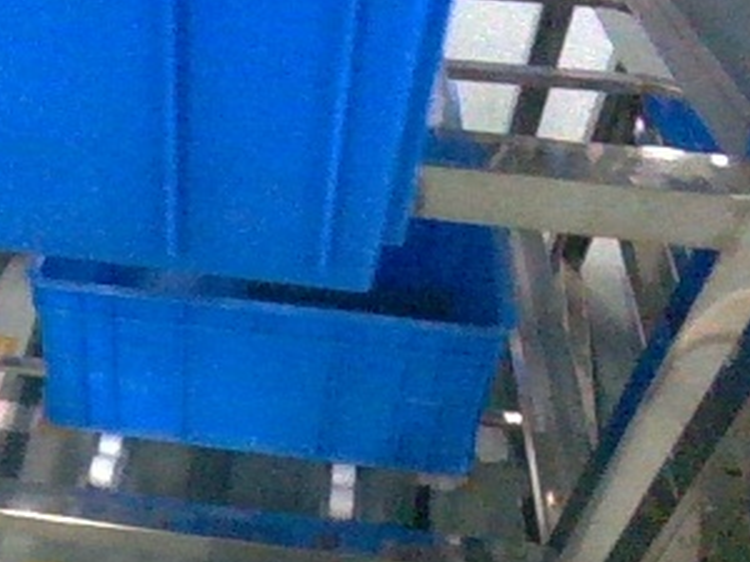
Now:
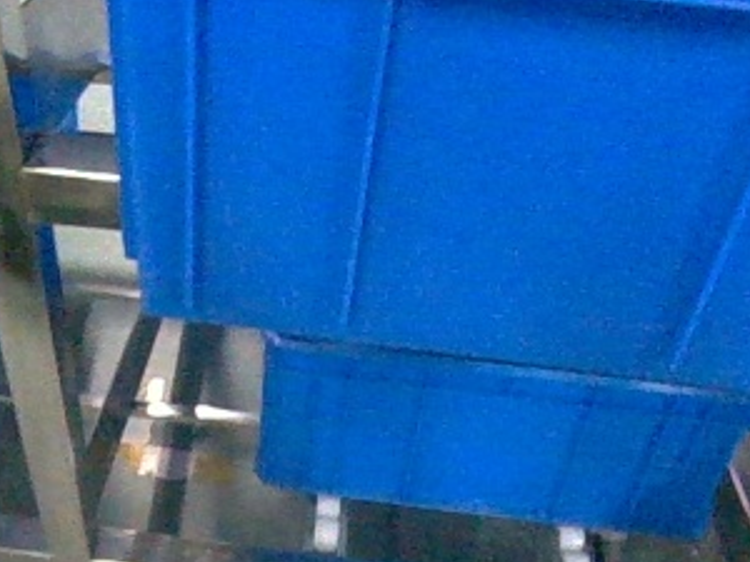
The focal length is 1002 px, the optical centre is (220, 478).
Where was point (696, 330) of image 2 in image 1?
[185, 219]
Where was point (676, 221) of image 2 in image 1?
[126, 109]
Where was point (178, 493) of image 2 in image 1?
[18, 444]
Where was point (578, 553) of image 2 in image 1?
[346, 488]
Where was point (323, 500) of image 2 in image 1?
[106, 439]
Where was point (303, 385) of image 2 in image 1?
[70, 324]
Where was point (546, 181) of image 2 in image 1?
[1, 73]
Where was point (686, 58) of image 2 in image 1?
out of view
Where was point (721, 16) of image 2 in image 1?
out of view
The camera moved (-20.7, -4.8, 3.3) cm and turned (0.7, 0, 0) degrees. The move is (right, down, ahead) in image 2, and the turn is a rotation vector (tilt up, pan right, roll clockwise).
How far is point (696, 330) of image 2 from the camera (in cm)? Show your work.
In image 1: (185, 219)
Lens distortion: small
Corrected for the turn = (185, 219) rotated by (-0.7, 0, 0) degrees = (185, 232)
Disparity in x = 185 - 696 = -511 px
Pixels from centre = 185 - 220 = -35 px
Depth = (focal length * move right - pixels from centre * move ahead) / disparity = (1002 * (-20.7) - (-35) * 3.3) / (-511) = (-20741.4 - (-115.5)) / (-511) = -20625.9 / (-511) = 40.4 cm
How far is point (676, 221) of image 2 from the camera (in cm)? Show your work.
In image 1: (126, 109)
Lens distortion: small
Corrected for the turn = (126, 109) rotated by (-0.7, 0, 0) degrees = (126, 123)
Disparity in x = 126 - 676 = -550 px
Pixels from centre = 126 - 220 = -94 px
Depth = (focal length * move right - pixels from centre * move ahead) / disparity = (1002 * (-20.7) - (-94) * 3.3) / (-550) = (-20741.4 - (-310.2)) / (-550) = -20431.2 / (-550) = 37.1 cm
